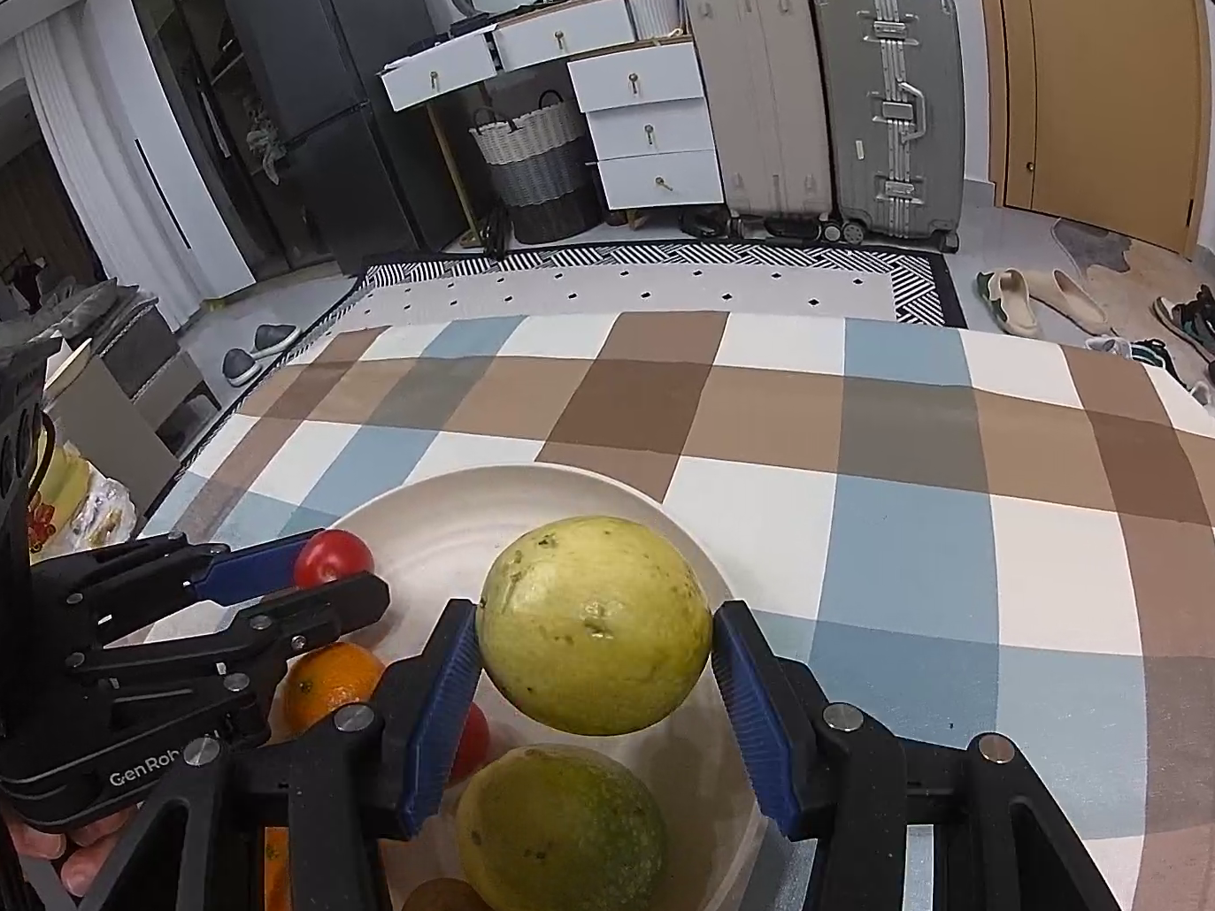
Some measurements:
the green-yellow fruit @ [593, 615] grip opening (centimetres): 5
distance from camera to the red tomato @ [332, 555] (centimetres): 17
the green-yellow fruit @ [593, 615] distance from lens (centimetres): 10
